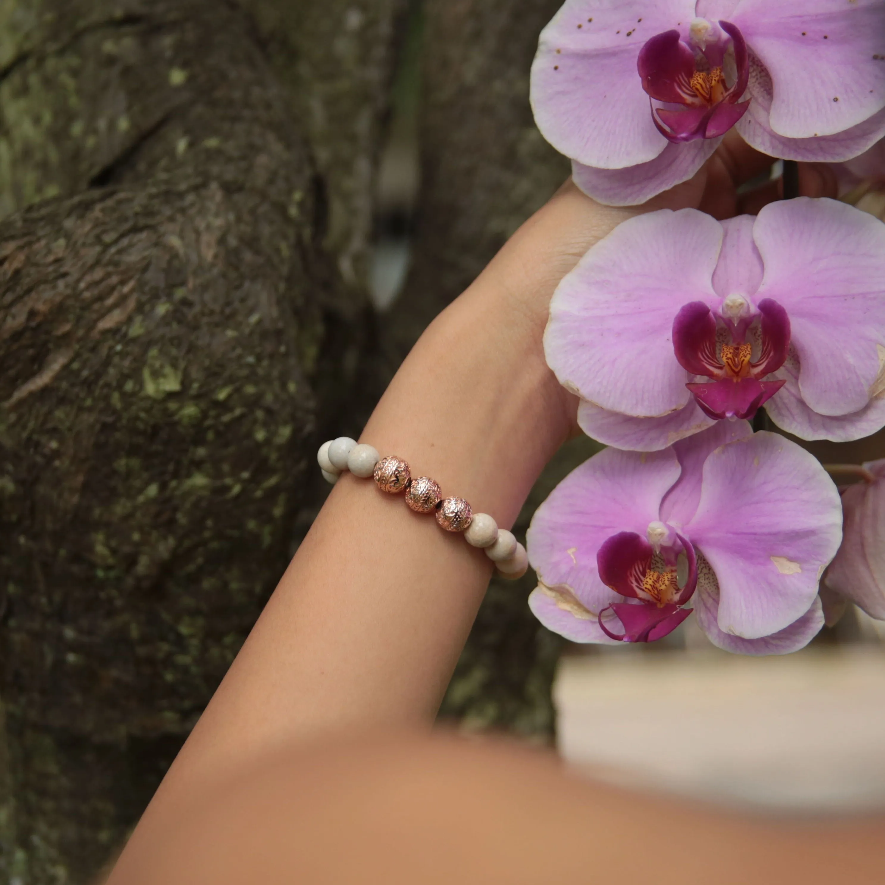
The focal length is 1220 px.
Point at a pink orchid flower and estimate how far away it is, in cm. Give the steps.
Position in the image: (688, 543)
Endpoints: (531, 562), (839, 525)
Apparent span = √((839 - 531)² + (562 - 525)²) = 310 px
Physical span ≈ 8.2 cm
Depth = focal length · physical span / apparent span = 1220 · 8.2 / 310 = 32.3 cm
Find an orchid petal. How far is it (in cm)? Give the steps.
Position in the image: (765, 531)
Endpoints: (763, 635), (766, 434)
Apparent span = √((766 - 763)² + (635 - 434)²) = 201 px
Physical span ≈ 5.2 cm
Depth = focal length · physical span / apparent span = 1220 · 5.2 / 201 = 31.6 cm
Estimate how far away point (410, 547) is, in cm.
32.4
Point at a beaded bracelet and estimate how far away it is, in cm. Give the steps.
Position in the image: (425, 500)
Endpoints: (324, 443), (527, 562)
Apparent span = √((527 - 324)² + (562 - 443)²) = 235 px
Physical span ≈ 6.3 cm
Depth = focal length · physical span / apparent span = 1220 · 6.3 / 235 = 32.7 cm
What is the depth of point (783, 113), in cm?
31.3
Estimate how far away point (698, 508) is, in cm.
32.7
